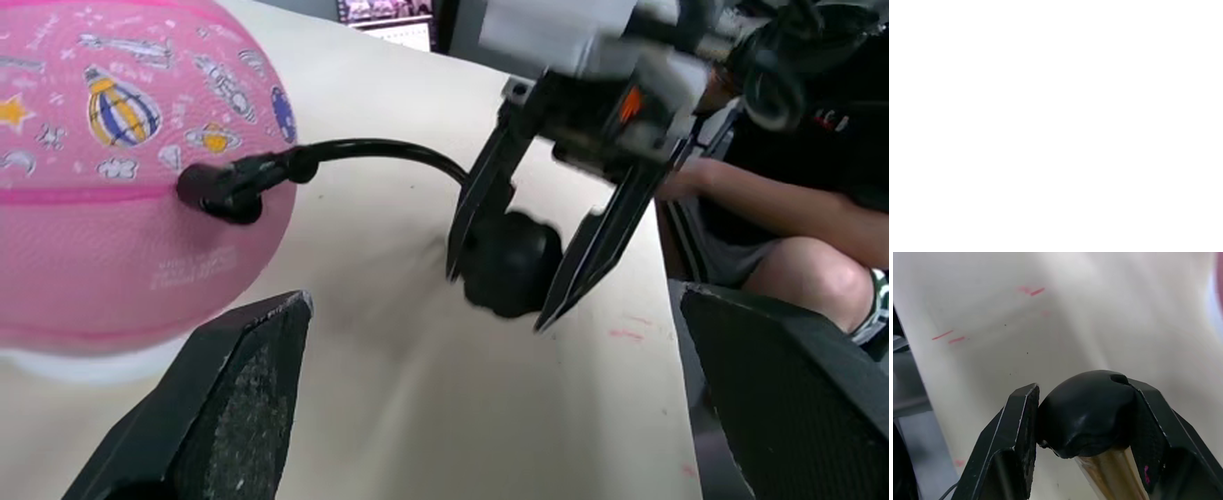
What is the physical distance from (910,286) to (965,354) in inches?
3.72

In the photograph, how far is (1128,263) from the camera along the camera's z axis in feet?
0.591

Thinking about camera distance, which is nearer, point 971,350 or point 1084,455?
point 1084,455

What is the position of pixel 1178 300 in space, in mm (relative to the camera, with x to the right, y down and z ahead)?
(103, -62, 173)

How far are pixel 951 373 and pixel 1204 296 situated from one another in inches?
9.23

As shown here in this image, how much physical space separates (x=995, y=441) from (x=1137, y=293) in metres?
0.172

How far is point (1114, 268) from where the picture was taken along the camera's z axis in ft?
0.593

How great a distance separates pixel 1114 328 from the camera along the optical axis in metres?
0.176

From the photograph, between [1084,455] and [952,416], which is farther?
[952,416]

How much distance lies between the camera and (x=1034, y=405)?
3.28 inches

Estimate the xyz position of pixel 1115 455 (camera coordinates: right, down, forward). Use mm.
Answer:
(23, 34, 84)

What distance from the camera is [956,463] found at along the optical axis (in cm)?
17.8

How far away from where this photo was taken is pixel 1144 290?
0.579 feet

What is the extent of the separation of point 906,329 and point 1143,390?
0.735ft

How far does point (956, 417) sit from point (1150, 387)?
17.1 cm

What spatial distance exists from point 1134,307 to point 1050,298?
0.249 feet

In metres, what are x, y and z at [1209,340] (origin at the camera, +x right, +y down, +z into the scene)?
(0.126, -0.027, 0.168)

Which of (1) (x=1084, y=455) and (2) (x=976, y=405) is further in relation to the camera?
(2) (x=976, y=405)

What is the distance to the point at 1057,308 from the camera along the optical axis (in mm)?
182

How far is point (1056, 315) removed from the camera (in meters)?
0.182

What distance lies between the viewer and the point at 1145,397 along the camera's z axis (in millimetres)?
70
